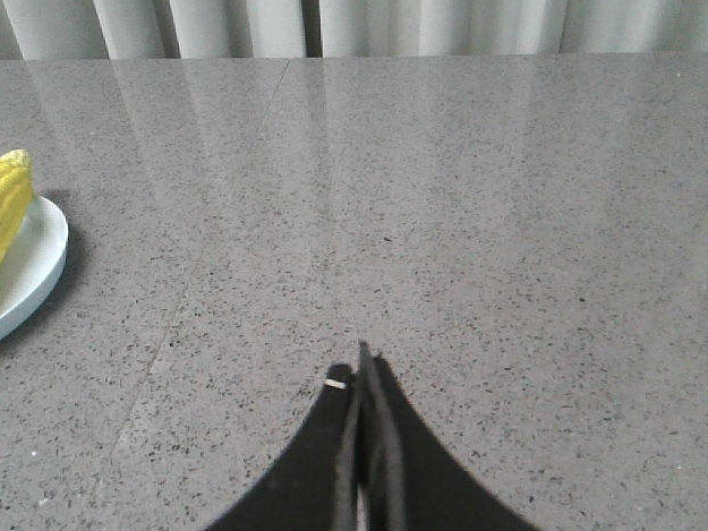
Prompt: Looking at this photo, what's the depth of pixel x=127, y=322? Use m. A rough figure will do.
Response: ~0.32 m.

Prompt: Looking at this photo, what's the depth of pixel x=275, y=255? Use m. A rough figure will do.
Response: ~0.37 m.

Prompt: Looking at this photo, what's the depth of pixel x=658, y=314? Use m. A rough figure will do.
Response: ~0.31 m.

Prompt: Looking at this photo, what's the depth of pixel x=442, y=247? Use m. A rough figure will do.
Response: ~0.37 m.

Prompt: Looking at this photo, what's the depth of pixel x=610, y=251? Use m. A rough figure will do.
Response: ~0.36 m.

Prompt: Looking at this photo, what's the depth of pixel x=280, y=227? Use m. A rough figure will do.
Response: ~0.39 m.

